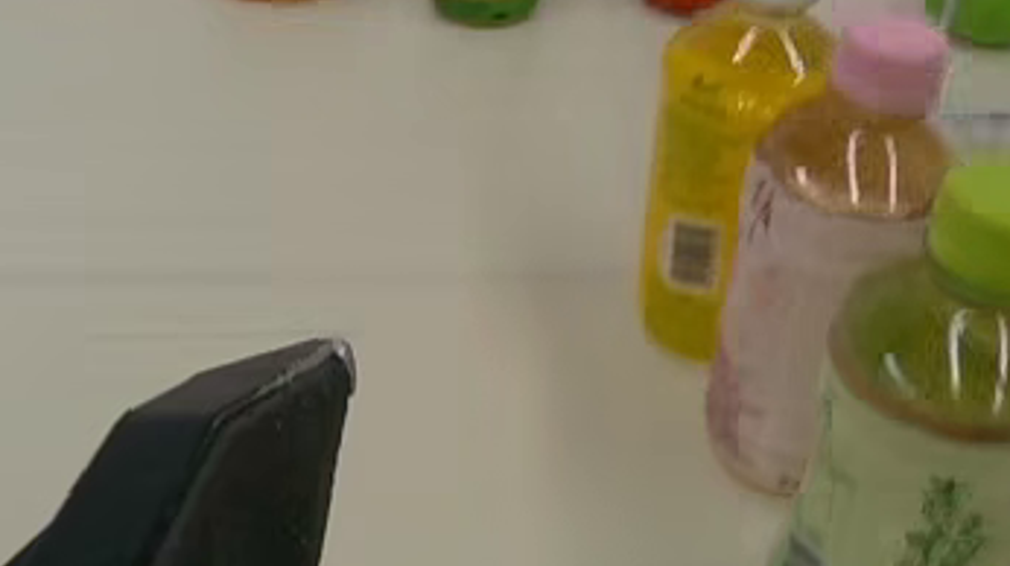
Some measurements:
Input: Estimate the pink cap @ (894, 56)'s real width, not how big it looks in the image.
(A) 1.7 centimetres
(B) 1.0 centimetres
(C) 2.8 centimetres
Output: (C) 2.8 centimetres
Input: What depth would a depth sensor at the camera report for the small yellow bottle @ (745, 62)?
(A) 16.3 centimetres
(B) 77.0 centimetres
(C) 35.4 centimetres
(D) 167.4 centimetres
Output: (C) 35.4 centimetres
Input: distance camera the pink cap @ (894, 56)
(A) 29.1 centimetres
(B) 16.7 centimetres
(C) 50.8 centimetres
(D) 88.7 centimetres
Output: (A) 29.1 centimetres
